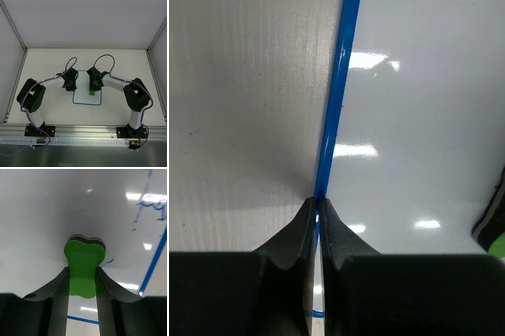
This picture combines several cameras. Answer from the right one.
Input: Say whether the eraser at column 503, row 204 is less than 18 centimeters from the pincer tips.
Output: Yes.
